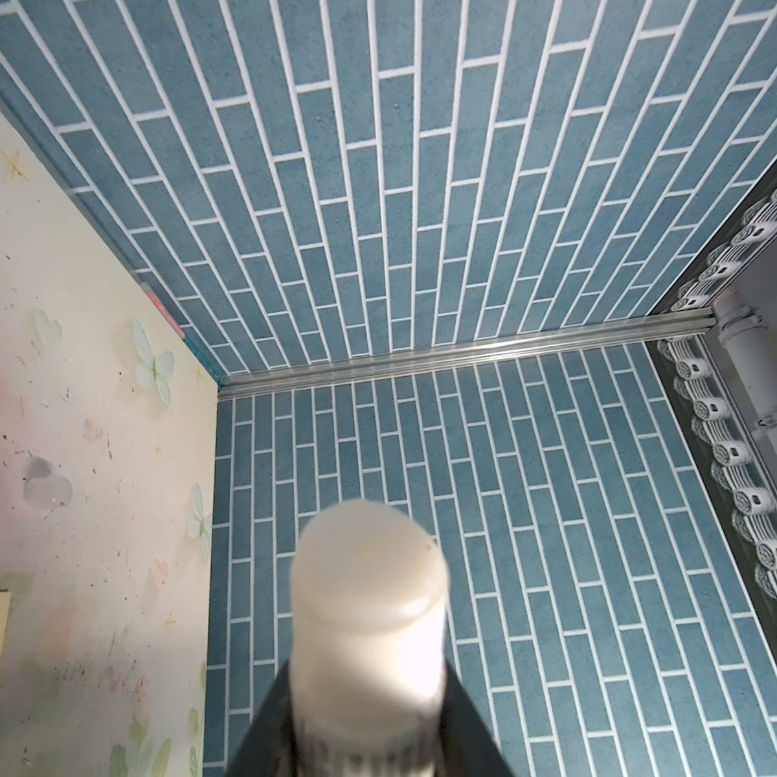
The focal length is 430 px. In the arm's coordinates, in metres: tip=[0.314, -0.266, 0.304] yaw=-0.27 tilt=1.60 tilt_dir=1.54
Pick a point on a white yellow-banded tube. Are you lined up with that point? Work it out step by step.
White yellow-banded tube: pixel (367, 675)
Where the gripper would land if lowered straight down: left of the picture
Error right in the picture ≈ -0.017 m, ignoring height (the point only appears right of the landing spot because of the viewpoint)
Error up in the picture ≈ -0.019 m
Picture right, in the arm's axes = (cos(yaw), sin(yaw)) = (cos(-0.27), sin(-0.27)) = (0.964, -0.267)
Picture up, in the arm's axes = (-sin(yaw), cos(yaw)) = (0.267, 0.964)
Move = error right × picture right + error up × picture up = -0.017 × (0.964, -0.267) + (-0.019) × (0.267, 0.964) = (-0.021, -0.014) m
New position = tip + move = (0.314, -0.266) + (-0.021, -0.014) = (0.293, -0.280) m
Length of the move = √((-0.021)² + (-0.014)²) = 0.025 m
Lined up (within 0.02 m)? 0.025 ≥ 0.02, so no
